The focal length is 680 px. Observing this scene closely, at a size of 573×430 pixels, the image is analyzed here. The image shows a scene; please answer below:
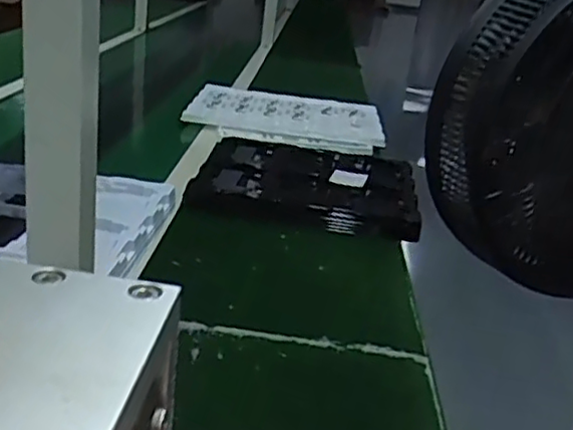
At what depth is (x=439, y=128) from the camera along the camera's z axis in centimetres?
69.5

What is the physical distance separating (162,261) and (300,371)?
23.7 centimetres

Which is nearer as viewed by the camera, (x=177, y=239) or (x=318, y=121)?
(x=177, y=239)

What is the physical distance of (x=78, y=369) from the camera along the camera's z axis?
6.48 inches

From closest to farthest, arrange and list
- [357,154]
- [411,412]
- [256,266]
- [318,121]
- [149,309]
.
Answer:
[149,309]
[411,412]
[256,266]
[357,154]
[318,121]

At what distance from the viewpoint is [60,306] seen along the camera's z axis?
191 mm

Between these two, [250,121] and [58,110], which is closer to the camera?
[58,110]

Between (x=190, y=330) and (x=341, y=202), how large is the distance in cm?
38.6

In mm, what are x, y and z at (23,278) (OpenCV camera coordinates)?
(-77, 19, 198)

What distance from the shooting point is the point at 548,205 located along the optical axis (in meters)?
0.627

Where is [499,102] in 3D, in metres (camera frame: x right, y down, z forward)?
(0.202, -0.106, 0.659)

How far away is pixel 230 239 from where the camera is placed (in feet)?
2.684

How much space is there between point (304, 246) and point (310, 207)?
8.6 cm

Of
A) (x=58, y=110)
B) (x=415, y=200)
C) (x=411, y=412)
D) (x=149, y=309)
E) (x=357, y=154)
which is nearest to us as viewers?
(x=149, y=309)

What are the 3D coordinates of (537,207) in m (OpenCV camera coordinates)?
(0.226, -0.007, 0.626)

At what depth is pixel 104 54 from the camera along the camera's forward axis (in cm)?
207.8

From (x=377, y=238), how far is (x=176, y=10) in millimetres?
2080

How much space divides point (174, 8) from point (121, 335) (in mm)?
2679

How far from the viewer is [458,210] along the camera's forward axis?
64.2 cm

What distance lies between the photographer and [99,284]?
20.3 cm

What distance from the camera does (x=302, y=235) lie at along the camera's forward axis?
0.869 meters

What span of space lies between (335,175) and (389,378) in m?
0.476

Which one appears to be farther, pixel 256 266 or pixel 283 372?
pixel 256 266
